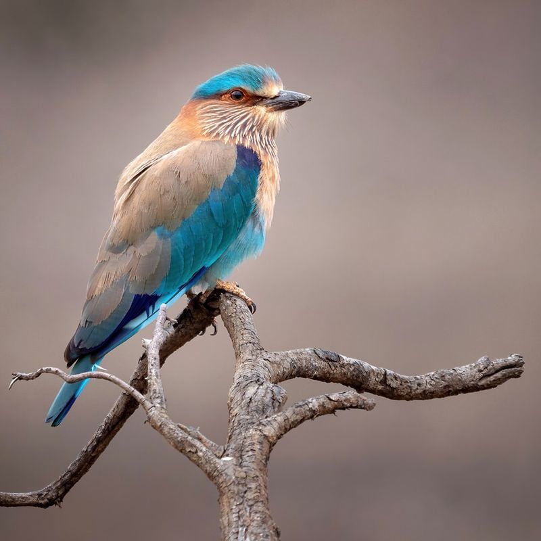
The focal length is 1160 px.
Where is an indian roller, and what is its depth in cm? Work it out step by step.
Position in the image: (183, 213)
Edges: (48, 421), (275, 72)
Size in the image = √((275 − 48)² + (421 − 72)²) = 416 px
True size ≈ 28.0 cm
Distance from the camera = focal length × true size / size in the image = 1160 × 28.0 / 416 = 78.1 cm
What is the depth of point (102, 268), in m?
0.768
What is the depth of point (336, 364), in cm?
65.0
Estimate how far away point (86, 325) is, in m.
0.738
